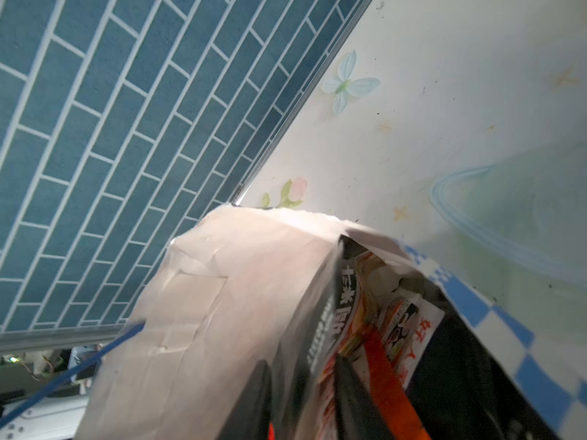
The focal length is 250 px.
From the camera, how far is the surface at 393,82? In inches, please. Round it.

Roughly 15 in

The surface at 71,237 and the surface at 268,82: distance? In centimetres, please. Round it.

Roughly 47 cm

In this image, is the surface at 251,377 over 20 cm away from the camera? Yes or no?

No

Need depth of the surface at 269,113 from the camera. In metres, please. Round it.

Roughly 0.55 m

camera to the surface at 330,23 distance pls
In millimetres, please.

Roughly 515 mm

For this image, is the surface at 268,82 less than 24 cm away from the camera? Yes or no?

No

